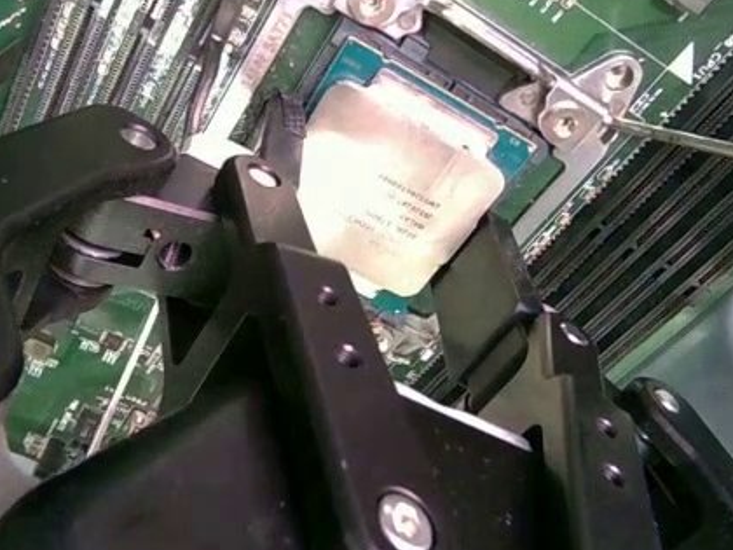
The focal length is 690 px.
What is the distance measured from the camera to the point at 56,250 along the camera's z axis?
0.333 ft

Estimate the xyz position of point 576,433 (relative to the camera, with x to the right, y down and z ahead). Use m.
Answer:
(0.028, 0.021, 0.094)

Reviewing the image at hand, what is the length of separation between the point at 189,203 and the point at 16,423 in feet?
0.454

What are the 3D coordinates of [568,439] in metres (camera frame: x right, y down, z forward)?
(0.026, 0.021, 0.094)

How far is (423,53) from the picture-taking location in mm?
136

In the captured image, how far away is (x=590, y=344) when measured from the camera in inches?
4.87

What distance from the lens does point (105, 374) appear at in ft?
0.638

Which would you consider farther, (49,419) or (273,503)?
(49,419)

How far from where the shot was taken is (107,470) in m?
0.063

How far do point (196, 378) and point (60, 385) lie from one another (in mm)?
116

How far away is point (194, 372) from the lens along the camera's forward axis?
0.103m

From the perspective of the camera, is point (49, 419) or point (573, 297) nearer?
point (573, 297)

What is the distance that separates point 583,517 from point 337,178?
8.6 centimetres

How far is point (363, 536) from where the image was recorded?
62 millimetres

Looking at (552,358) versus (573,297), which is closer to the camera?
(552,358)

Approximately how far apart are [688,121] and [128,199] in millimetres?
115

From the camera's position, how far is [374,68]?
5.31 inches

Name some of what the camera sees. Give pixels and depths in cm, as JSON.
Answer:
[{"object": "socket", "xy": [466, 89], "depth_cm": 14.1}, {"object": "cpu", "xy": [393, 194], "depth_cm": 14.7}]
